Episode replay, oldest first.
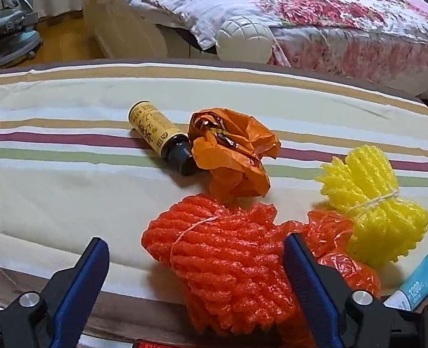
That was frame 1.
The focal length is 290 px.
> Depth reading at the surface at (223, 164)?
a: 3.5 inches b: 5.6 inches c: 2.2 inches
b
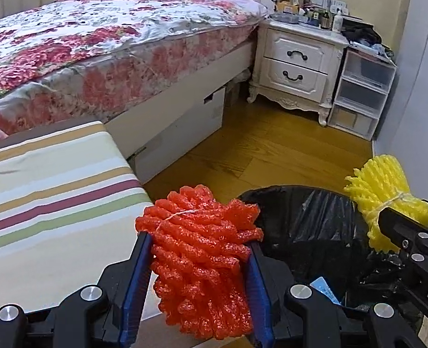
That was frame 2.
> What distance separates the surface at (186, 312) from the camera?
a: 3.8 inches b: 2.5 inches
a
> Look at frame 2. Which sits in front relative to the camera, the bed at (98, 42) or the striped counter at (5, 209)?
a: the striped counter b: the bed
a
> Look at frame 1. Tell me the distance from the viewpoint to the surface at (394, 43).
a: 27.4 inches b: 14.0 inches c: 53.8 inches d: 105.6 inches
a
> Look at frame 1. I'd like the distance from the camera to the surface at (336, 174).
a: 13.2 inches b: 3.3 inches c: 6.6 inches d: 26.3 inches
c
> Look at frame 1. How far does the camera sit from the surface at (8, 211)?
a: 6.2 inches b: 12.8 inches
a
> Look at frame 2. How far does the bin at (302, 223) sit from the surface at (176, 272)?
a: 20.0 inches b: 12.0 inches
b
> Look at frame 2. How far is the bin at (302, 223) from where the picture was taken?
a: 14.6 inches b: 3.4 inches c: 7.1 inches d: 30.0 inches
a
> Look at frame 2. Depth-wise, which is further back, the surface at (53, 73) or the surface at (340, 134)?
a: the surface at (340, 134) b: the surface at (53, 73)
a
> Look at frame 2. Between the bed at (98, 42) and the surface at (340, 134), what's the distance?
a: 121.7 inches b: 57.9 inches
b
